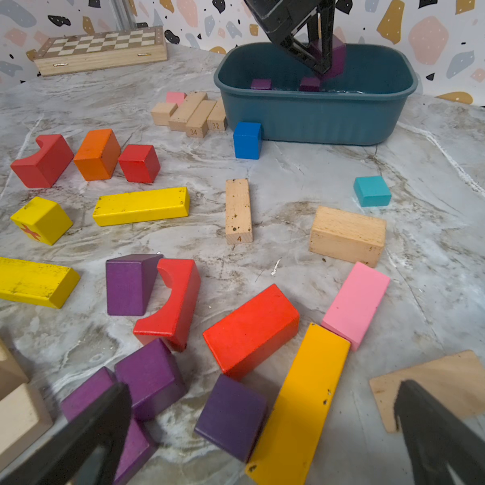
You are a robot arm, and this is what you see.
Operator: If two balls were rolled at equal speed straight from the camera, one to the purple brick @ 131,271 and one to the purple cube @ 228,425, which object would be hit later, the purple brick @ 131,271 or the purple cube @ 228,425?
Robot: The purple brick
Operator: If the purple brick @ 131,271 tows the teal cube @ 372,189 behind it, which way is the pair heading in the image, left or right?
Robot: Left
Operator: If the camera had to face the teal cube @ 372,189 squarely, which way would it rotate, left or right?
Robot: Right
Operator: If I tell you to grab whichever is farther right in the image, which do you take, the purple cube @ 228,425 or the purple brick @ 131,271?
Robot: The purple cube
